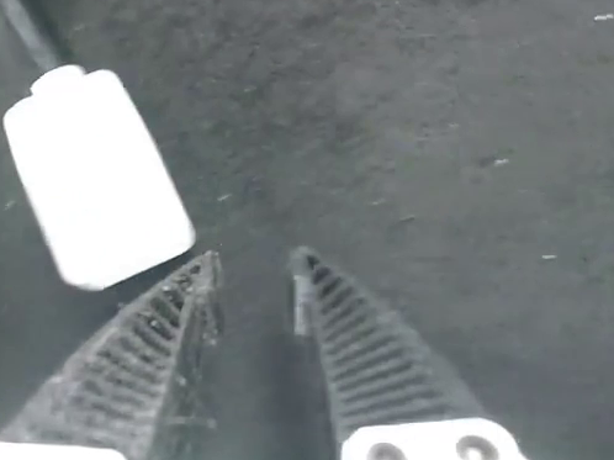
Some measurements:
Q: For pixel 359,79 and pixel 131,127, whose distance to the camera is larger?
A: pixel 359,79
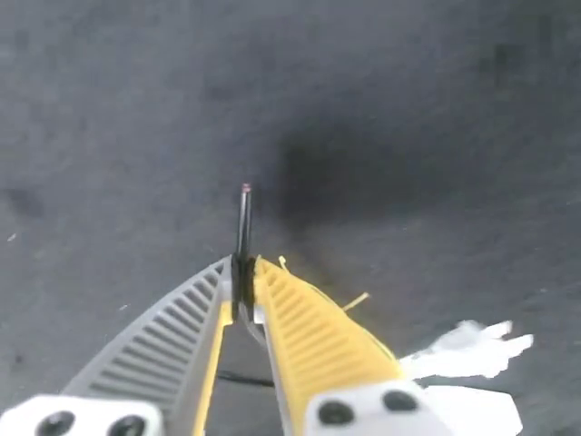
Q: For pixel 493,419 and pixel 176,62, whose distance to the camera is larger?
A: pixel 493,419
